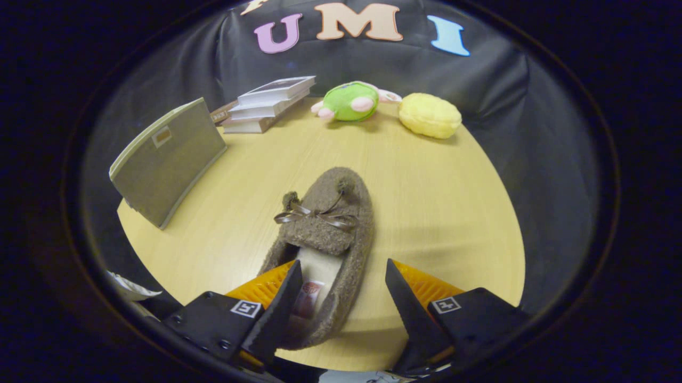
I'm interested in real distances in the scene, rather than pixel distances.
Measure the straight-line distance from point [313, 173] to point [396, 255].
20.6 cm
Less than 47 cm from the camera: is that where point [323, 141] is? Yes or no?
Yes
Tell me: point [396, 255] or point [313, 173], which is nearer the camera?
Point [396, 255]
